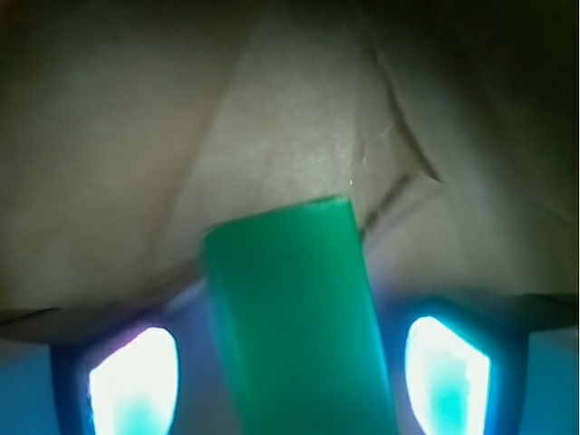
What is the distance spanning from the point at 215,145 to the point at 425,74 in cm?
5.9

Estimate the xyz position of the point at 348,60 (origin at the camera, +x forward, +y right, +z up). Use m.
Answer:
(0.078, 0.019, 0.043)

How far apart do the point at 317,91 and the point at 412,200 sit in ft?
0.12

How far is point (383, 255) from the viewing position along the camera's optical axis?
7.7 cm

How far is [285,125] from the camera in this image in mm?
78

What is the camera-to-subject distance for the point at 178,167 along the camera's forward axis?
77 mm

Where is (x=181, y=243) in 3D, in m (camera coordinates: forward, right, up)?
(0.076, -0.024, -0.005)

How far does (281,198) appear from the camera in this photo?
0.08 m

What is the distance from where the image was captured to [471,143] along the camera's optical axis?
0.08m

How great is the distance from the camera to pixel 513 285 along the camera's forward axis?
0.251 ft

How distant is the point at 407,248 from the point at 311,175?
3.1 cm

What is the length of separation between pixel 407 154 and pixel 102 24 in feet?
0.30

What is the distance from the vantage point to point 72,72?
77 mm

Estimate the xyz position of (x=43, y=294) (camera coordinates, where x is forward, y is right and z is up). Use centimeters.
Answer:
(7.5, -6.2, -1.9)

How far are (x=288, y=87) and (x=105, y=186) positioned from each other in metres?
0.06

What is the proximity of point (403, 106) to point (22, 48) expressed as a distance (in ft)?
0.36

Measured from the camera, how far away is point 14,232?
0.07m

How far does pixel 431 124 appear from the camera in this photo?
7.6cm
